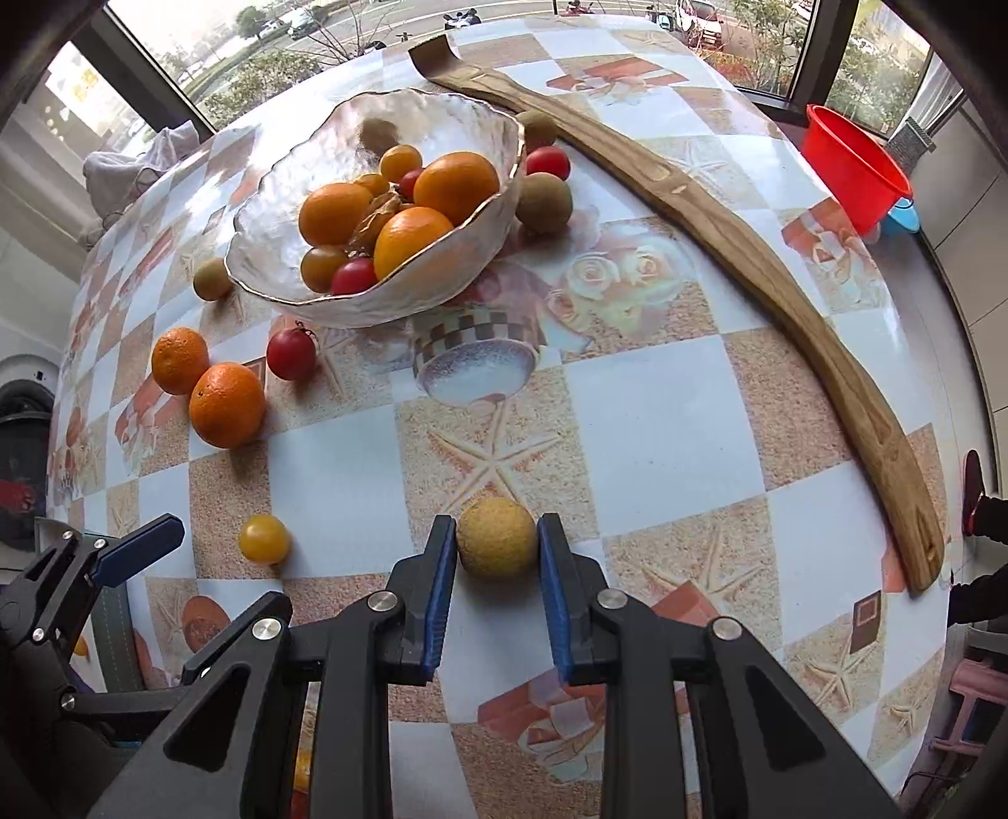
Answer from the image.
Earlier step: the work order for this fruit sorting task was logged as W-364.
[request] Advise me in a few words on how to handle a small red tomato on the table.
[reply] Grip gently to avoid squashing it.
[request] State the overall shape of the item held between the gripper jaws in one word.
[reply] Round
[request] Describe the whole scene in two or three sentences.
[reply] A table with a checked, starfish-patterned cover stands near windows that look out on a road and greenery. A pale bowl with a wavy gold rim holds fruit, more fruit lies around it, and a long curved wooden stick rests to the right. In the foreground, black gripper jaws with blue pads close around a small round tan item.
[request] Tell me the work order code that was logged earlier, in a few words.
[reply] W-364
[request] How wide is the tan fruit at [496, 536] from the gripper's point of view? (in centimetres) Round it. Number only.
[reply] 2
